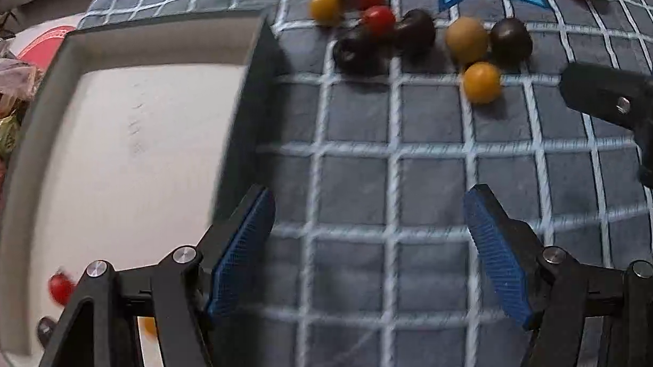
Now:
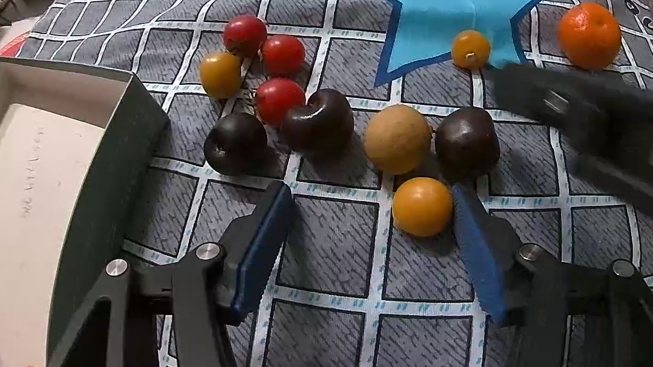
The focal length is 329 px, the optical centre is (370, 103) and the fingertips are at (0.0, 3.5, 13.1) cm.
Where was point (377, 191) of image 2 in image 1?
[457, 74]
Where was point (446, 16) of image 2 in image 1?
out of view
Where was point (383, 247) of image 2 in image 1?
[468, 110]
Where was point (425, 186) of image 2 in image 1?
[484, 68]
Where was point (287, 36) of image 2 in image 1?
out of view
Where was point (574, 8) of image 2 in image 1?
out of view
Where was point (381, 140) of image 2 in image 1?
[459, 37]
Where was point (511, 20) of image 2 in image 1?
out of view
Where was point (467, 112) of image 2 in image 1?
[507, 20]
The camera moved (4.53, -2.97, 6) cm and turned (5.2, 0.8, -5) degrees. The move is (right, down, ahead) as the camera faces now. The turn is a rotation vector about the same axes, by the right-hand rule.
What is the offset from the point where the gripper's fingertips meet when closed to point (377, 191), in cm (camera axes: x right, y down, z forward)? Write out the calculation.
Same point in image 1: (457, 74)
Lens distortion: small
With the camera's turn undone = (457, 74) rotated by (-5.2, -0.8, 5) degrees = (453, 111)
Shift in y = 111 - 191 = -80 px
Pixels from centre = 111 - 103 = 8 px
Depth = (focal length × move down - pixels from centre × move ahead) / shift = (329 × (-2.97) - 8 × 6) / (-80) = (-977.13 - 48) / (-80) = -1025.13 / (-80) = 12.8 cm
Right of the camera = (x - centre x) × depth / focal length = (377 - 370) × 12.8 / 329 = 0.3 cm
Down from the camera = (y - centre y) × depth / focal length = (191 - 103) × 12.8 / 329 = 3.4 cm
From the fingertips = (right, down, depth) - fingertips = (0.3, 3.4, 12.8) - (0.0, 3.5, 13.1) = (0.3, -0.1, -0.3) cm
Would the fingertips close on that exact spot? yes
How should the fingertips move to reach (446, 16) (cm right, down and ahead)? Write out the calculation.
Same point in image 1: out of view, so can't triangulate
Depth ≈ 17.2 cm
Right of the camera ≈ 4.2 cm
Down from the camera ≈ -4.8 cm
From the fingertips = (right, down, depth) - fingertips = (4.2, -4.8, 17.2) - (0.0, 3.5, 13.1) = (4.2, -8.3, 4.1) cm
Would the fingertips close on that exact spot? no
